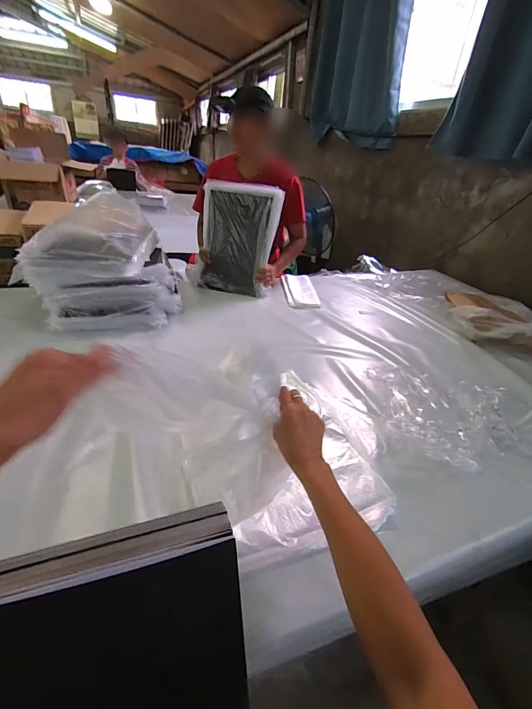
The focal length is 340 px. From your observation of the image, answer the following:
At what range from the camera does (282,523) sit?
55.6 cm

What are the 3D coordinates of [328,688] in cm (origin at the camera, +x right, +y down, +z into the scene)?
(17.8, 94.8, 97.8)

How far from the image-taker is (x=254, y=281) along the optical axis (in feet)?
4.611

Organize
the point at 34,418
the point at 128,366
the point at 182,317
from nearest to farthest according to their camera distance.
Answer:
the point at 34,418
the point at 128,366
the point at 182,317

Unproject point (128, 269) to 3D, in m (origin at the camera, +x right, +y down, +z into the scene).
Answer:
(-0.400, -0.248, 1.006)

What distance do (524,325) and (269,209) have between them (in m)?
0.968

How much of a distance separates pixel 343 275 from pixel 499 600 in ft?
4.697

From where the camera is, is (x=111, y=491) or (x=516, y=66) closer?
(x=111, y=491)

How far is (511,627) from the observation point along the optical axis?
1.100m

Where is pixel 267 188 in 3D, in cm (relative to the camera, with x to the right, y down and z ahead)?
(0.4, -62.8, 130.4)

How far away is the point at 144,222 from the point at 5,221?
82.8 centimetres

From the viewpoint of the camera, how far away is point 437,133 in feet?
6.006

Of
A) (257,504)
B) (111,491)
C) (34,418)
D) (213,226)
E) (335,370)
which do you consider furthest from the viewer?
(213,226)

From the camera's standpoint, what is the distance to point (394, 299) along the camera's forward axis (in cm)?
151.2

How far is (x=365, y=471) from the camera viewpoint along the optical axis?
26.09 inches

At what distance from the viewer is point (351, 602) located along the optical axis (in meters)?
0.350

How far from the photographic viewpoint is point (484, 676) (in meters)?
1.076

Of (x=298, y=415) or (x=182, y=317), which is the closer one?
(x=298, y=415)

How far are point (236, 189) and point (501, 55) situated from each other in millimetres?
1342

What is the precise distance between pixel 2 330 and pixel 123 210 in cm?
58.4

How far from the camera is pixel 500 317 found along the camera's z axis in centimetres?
114.0

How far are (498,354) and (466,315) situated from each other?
16.2 cm
